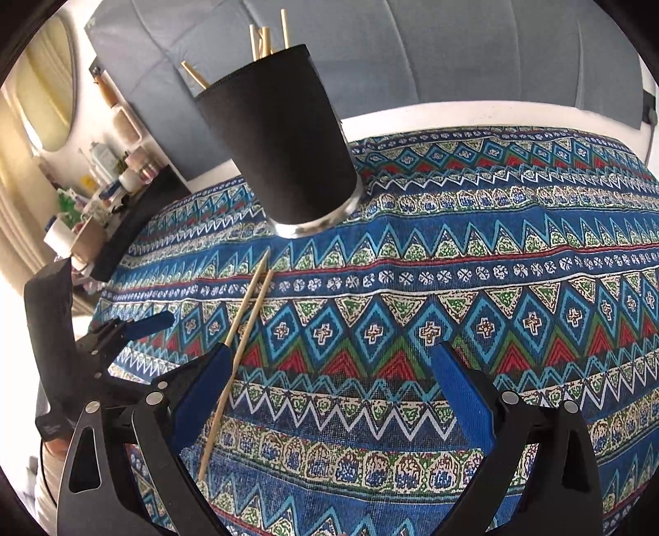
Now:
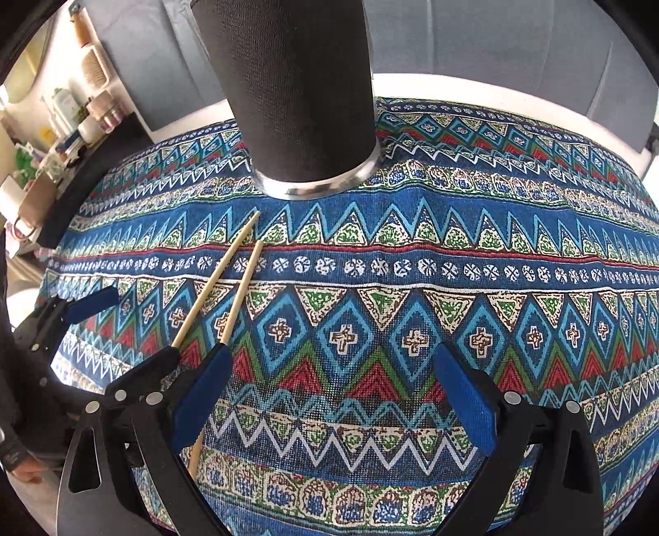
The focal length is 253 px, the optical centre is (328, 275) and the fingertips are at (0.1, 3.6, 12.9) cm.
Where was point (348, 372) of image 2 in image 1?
[324, 356]
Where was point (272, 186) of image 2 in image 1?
[281, 228]
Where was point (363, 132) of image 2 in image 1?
[340, 180]
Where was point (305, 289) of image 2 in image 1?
[300, 301]
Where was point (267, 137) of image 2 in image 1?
[269, 192]
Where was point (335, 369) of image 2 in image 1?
[316, 355]
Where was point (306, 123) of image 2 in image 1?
[295, 180]
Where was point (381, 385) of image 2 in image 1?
[347, 365]
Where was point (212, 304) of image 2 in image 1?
[238, 316]
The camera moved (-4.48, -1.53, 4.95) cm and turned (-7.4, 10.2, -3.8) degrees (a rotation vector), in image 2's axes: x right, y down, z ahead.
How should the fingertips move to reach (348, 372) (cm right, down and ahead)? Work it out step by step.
Match in image 1: (324, 356)
Lens distortion: small
Corrected for the turn = (324, 356) rotated by (7.4, -10.2, 3.8) degrees = (275, 321)
Shift in x = 275 - 348 = -73 px
Pixels from centre = 275 - 328 = -53 px
Depth = (focal length * move right - pixels from centre * move ahead) / shift = (253 * (-4.48) - (-53) * 4.95) / (-73) = (-1133.44 - (-262.35)) / (-73) = -871.09 / (-73) = 11.9 cm
Right of the camera ~ 1.0 cm
Down from the camera ~ 4.8 cm
Offset = (right, down, depth) - fingertips = (1.0, 4.8, 11.9) - (0.1, 3.6, 12.9) = (0.9, 1.2, -1.0) cm
Between the fingers? yes
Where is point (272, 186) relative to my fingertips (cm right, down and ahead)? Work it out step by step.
Match in image 1: (281, 228)
Lens distortion: small
Corrected for the turn = (281, 228) rotated by (7.4, -10.2, 3.8) degrees = (234, 185)
Shift in x = 234 - 272 = -38 px
Pixels from centre = 234 - 328 = -94 px
Depth = (focal length * move right - pixels from centre * move ahead) / shift = (253 * (-4.48) - (-94) * 4.95) / (-38) = (-1133.44 - (-465.3)) / (-38) = -668.14 / (-38) = 17.6 cm
Right of the camera ~ -4.1 cm
Down from the camera ~ -6.5 cm
Offset = (right, down, depth) - fingertips = (-4.1, -6.5, 17.6) - (0.1, 3.6, 12.9) = (-4.2, -10.1, 4.7) cm
Between the fingers? no
